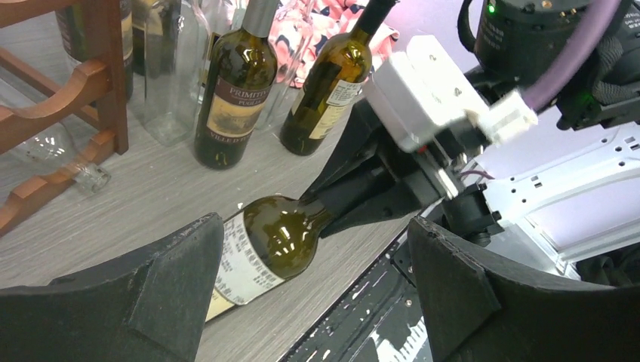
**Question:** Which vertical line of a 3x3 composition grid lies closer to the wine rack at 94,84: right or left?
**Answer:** left

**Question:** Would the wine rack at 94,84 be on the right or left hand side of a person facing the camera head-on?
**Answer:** right

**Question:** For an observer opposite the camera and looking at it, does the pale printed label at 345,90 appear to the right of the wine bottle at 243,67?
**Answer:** no

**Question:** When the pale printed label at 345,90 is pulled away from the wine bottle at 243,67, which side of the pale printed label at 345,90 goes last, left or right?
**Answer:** left

